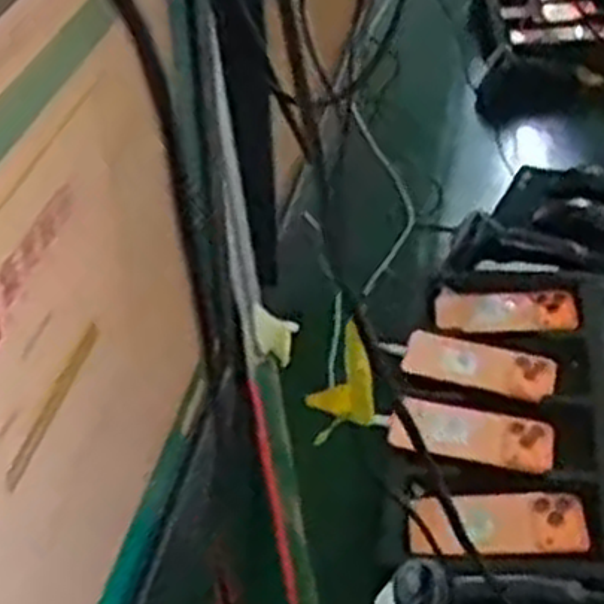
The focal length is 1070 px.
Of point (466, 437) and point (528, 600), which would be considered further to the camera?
point (466, 437)

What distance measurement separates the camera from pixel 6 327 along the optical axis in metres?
0.28

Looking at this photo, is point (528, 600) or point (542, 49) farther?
point (542, 49)

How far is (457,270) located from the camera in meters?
1.33

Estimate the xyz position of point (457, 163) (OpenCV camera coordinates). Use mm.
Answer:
(218, -194, 1531)

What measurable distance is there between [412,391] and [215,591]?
43.9 cm

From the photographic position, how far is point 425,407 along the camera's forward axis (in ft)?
3.57

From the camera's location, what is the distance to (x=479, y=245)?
1.36 meters

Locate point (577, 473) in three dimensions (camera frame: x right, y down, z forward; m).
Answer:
(0.280, 0.174, 1.077)

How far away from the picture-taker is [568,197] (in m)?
1.47

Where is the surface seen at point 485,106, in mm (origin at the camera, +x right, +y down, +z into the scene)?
(316, -334, 1881)

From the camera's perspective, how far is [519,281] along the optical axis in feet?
4.32

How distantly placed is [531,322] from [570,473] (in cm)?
25.0

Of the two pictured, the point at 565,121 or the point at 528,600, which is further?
the point at 565,121

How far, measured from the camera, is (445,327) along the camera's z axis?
1.28 metres

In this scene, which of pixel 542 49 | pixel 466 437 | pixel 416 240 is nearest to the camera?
pixel 466 437

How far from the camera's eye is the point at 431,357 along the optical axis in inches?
46.69

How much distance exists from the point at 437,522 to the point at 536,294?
1.382ft

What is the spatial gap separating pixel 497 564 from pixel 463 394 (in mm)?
255

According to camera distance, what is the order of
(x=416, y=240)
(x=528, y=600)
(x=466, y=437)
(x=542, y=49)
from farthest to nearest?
1. (x=542, y=49)
2. (x=416, y=240)
3. (x=466, y=437)
4. (x=528, y=600)

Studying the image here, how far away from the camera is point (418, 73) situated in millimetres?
1423

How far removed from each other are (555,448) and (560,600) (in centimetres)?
22.9

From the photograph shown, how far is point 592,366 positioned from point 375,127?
0.43 m
